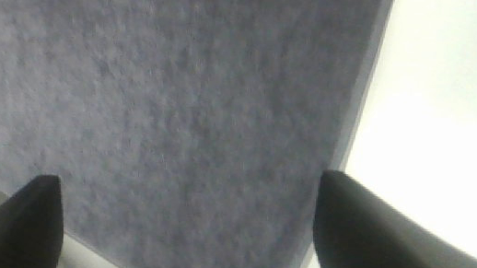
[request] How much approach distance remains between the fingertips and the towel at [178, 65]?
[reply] The approach-axis offset between the TCP and the towel at [178, 65] is 0.167 meters.
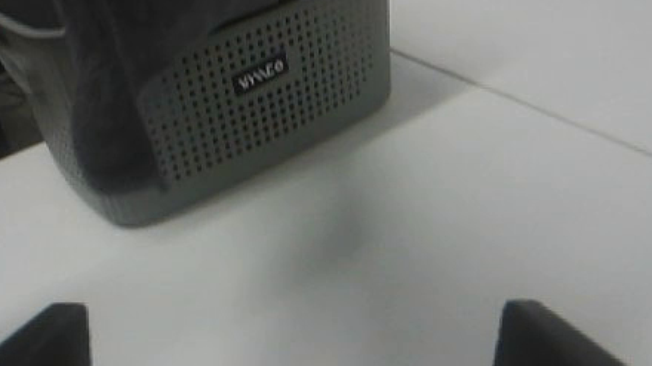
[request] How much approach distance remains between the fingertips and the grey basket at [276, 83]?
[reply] The approach-axis offset between the TCP and the grey basket at [276, 83] is 0.439 meters.
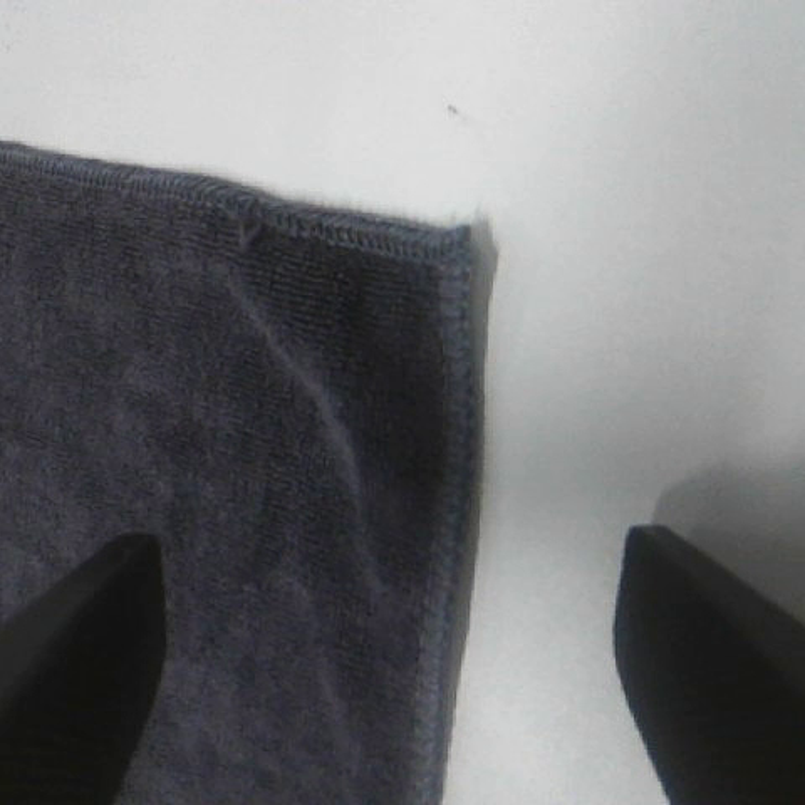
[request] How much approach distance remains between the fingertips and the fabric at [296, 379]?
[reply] The approach-axis offset between the TCP and the fabric at [296, 379] is 0.048 meters.
